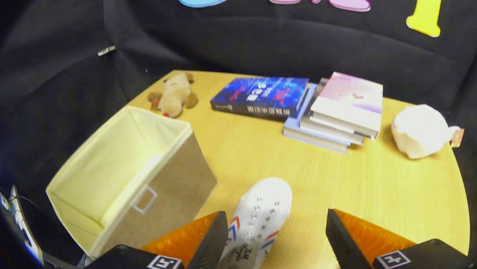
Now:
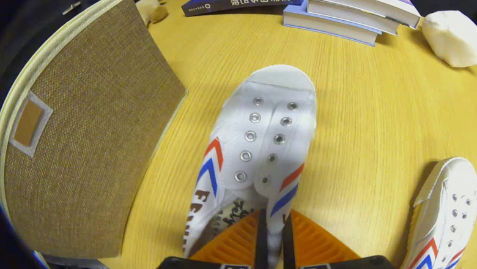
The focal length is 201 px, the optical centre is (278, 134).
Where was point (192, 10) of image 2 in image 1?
[218, 107]
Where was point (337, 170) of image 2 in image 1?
[301, 237]
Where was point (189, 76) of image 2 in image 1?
[219, 170]
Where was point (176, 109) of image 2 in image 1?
[210, 192]
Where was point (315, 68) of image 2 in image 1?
[299, 173]
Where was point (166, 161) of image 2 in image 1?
hidden
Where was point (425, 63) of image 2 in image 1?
[385, 160]
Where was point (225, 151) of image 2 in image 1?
[241, 223]
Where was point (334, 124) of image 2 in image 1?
[303, 211]
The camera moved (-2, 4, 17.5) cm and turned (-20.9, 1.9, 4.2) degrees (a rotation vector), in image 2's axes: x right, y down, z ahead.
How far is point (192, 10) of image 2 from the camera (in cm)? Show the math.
Match in image 1: (218, 107)
Lens distortion: too large to triangulate
Depth ≈ 33.6 cm
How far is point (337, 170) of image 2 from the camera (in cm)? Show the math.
Match in image 1: (301, 237)
Lens distortion: too large to triangulate
Depth ≈ 19.2 cm
